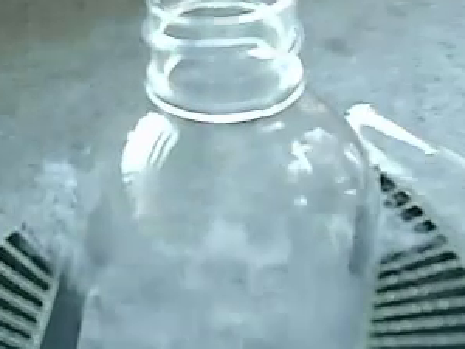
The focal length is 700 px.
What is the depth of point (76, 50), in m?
0.424
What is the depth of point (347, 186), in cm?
11.1
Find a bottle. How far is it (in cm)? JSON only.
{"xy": [234, 225], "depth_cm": 10.9}
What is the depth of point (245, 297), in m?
0.108
